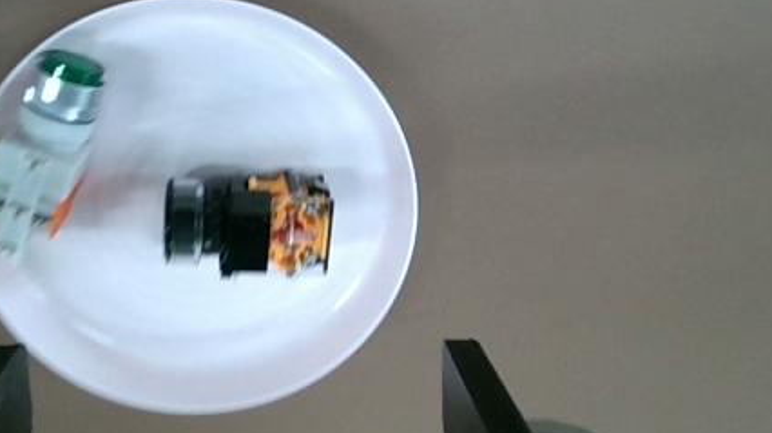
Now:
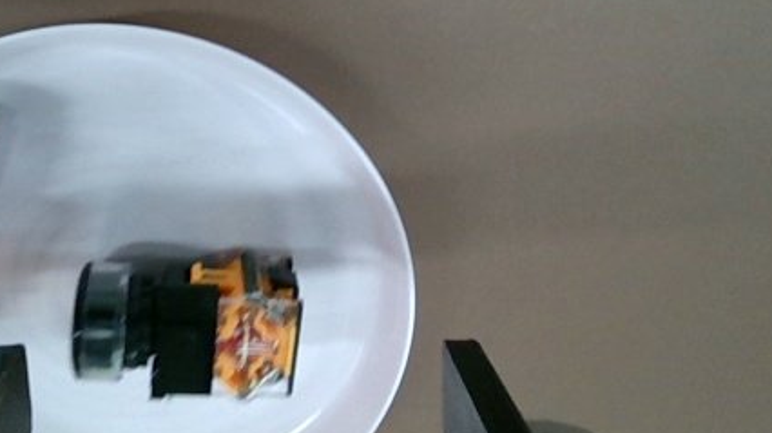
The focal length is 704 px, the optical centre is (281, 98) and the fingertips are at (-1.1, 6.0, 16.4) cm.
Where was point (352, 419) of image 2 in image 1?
[371, 300]
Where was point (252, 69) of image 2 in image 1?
[293, 28]
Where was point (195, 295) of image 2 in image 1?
[253, 197]
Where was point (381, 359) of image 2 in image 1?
[393, 251]
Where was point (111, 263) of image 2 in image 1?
[188, 179]
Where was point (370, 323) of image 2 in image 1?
[384, 226]
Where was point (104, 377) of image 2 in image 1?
[187, 262]
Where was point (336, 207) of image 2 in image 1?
[356, 135]
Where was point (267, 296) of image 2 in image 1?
[306, 196]
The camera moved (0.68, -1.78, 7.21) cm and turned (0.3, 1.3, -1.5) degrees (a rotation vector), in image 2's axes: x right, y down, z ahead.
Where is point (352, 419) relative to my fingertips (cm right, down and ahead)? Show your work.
Match in image 1: (371, 300)
Lens distortion: small
Without the rotation = (371, 300) rotated by (-0.3, -1.3, 1.5) degrees = (350, 306)
Shift in y = 306 − 419 = -113 px
Pixels from centre = 306 − 98 = 208 px
Depth = (focal length × move down − pixels from centre × move ahead) / shift = (704 × (-1.78) − 208 × 7.21) / (-113) = (-1253.12 − 1499.68) / (-113) = -2752.8 / (-113) = 24.4 cm
Right of the camera = (x − centre x) × depth / focal length = (352 − 281) × 24.4 / 704 = 2.5 cm
Down from the camera = (y − centre y) × depth / focal length = (419 − 98) × 24.4 / 704 = 11.1 cm
From the fingertips = (right, down, depth) − fingertips = (2.5, 11.1, 24.4) − (-1.1, 6.0, 16.4) = (3.6, 5.1, 8.0) cm
Between the fingers? no
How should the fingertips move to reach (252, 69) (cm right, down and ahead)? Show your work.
Match in image 1: (293, 28)
Lens distortion: small
Without the rotation = (293, 28) rotated by (-0.3, -1.3, 1.5) degrees = (279, 32)
Shift in y = 32 − 69 = -37 px
Pixels from centre = 32 − 98 = -66 px
Depth = (focal length × move down − pixels from centre × move ahead) / shift = (704 × (-1.78) − (-66) × 7.21) / (-37) = (-1253.12 − (-475.86)) / (-37) = -777.26 / (-37) = 21.0 cm
Right of the camera = (x − centre x) × depth / focal length = (252 − 281) × 21.0 / 704 = -0.9 cm
Down from the camera = (y − centre y) × depth / focal length = (69 − 98) × 21.0 / 704 = -0.9 cm
From the fingertips = (right, down, depth) − fingertips = (-0.9, -0.9, 21.0) − (-1.1, 6.0, 16.4) = (0.2, -6.9, 4.6) cm
Between the fingers? no
